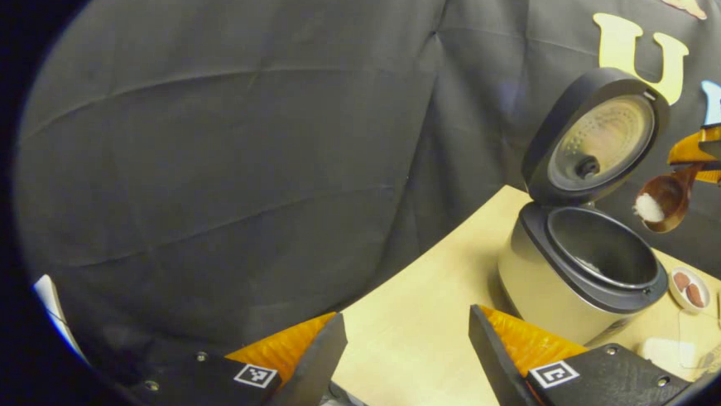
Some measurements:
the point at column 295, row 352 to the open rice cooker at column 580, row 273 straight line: 12 in
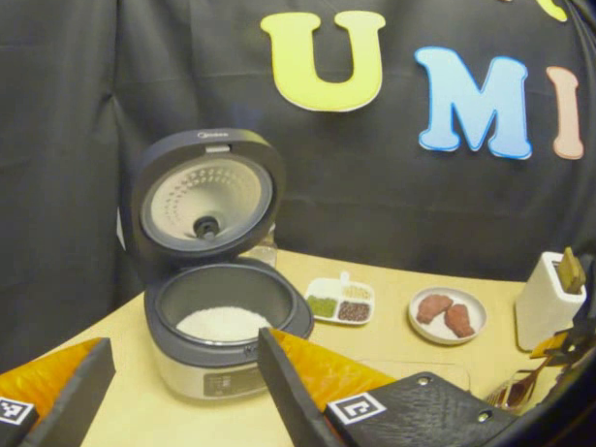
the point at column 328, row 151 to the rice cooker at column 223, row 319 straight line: 22 in
